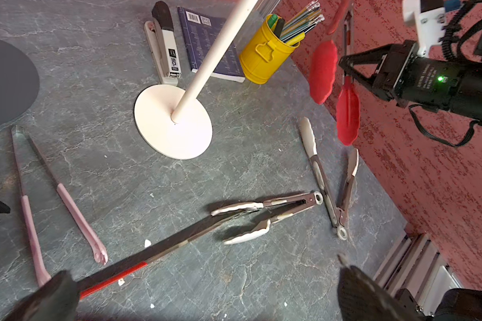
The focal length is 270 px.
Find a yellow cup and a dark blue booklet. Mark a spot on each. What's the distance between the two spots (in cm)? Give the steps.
Yellow cup: pixel (265, 54), depth ≈ 57.7 cm
Dark blue booklet: pixel (201, 27), depth ≈ 63.0 cm
Gap in the image plane ≈ 15.6 cm
Depth gap = 63.0 − 57.7 = 5.3 cm
Total distance = √(gap in the image plane² + depth gap²) = √(15.6² + 5.3²) = 16.5 cm
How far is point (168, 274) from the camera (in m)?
0.329
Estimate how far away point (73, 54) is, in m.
0.427
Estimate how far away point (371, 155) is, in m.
0.723
